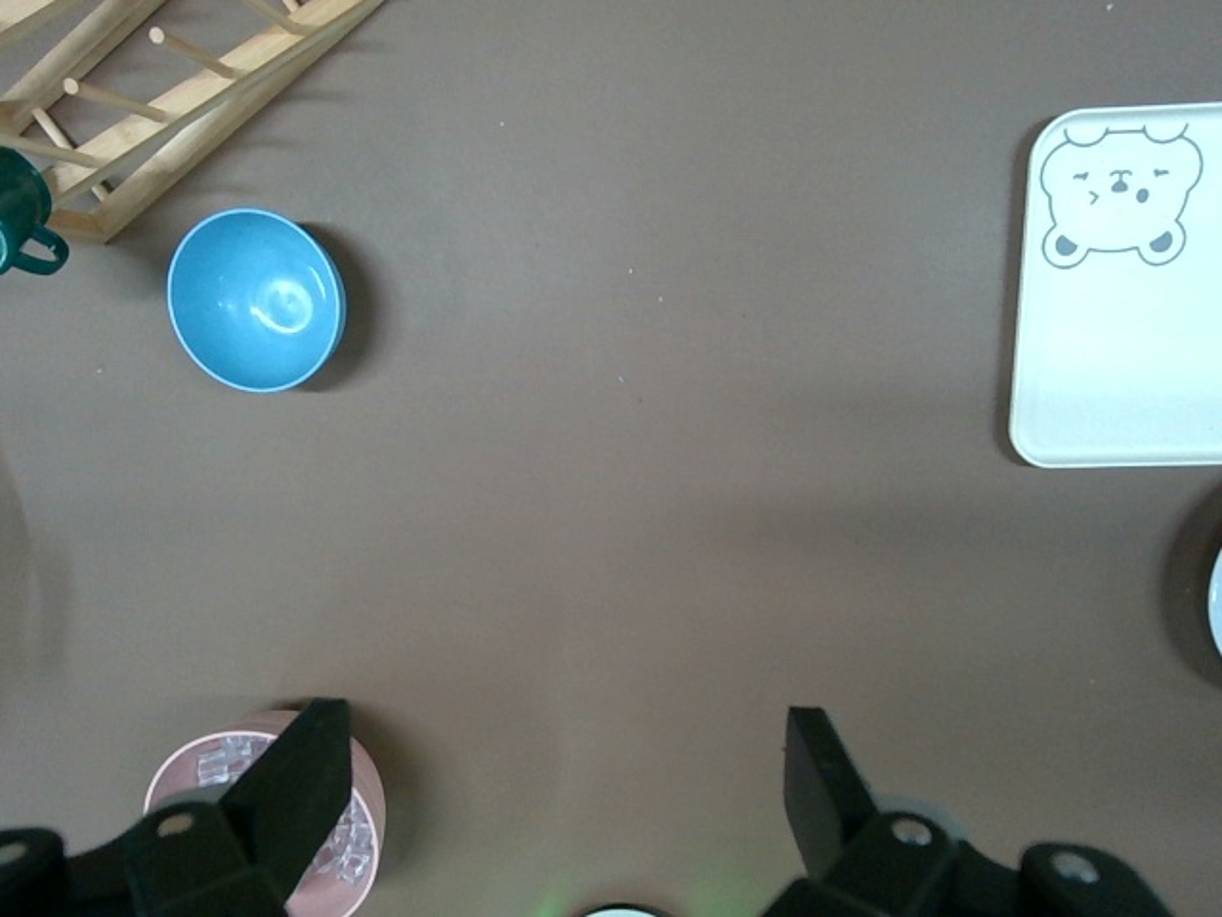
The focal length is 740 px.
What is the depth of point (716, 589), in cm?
63.3
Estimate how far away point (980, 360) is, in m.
0.582
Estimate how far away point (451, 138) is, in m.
0.574
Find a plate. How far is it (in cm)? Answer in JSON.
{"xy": [1117, 339], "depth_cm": 57.1}
